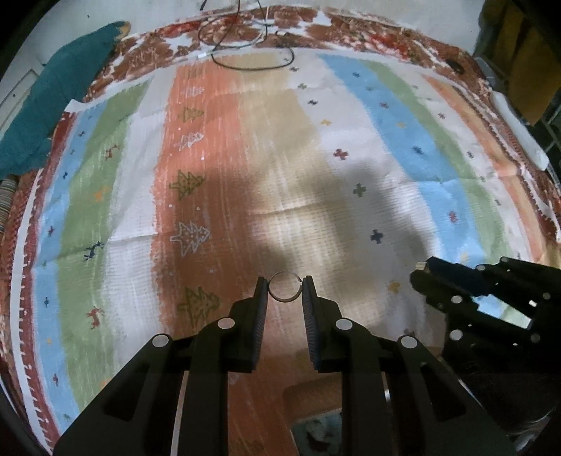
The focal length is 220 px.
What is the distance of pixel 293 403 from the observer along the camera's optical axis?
0.481 ft

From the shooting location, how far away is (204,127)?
256mm

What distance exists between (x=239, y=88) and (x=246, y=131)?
4.42 inches

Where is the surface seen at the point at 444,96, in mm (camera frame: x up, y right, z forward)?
(379, 448, 387)

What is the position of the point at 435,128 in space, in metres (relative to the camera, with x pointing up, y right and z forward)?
(0.199, 0.293, 0.307)

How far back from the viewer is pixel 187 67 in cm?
32.4

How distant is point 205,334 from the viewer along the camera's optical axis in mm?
67

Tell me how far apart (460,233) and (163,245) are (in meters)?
0.363

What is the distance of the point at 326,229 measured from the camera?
21.4cm

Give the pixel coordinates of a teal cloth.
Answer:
[52,102]

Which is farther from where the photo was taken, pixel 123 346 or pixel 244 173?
pixel 244 173

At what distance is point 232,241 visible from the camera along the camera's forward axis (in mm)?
203

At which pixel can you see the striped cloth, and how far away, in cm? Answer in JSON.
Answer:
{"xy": [217, 147], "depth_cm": 24.4}

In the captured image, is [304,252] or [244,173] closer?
[304,252]

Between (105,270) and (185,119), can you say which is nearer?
(105,270)

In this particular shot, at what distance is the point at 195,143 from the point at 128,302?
0.667 ft

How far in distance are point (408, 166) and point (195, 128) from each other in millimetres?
298

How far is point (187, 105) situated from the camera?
273mm

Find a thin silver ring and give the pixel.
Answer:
(285,287)

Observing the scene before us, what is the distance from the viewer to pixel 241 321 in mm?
80

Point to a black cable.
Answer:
(254, 69)
